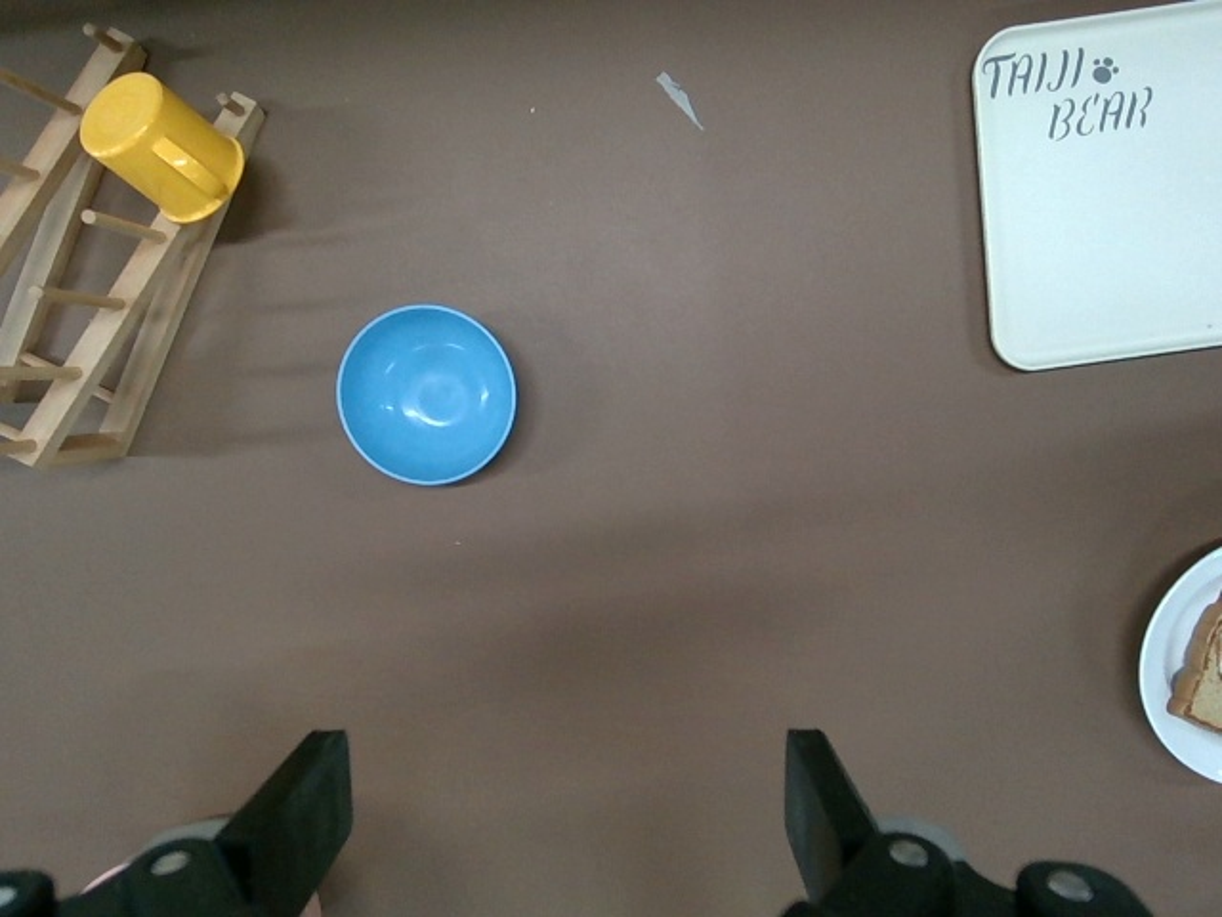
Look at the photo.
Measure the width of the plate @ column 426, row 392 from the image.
134mm

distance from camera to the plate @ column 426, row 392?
589mm

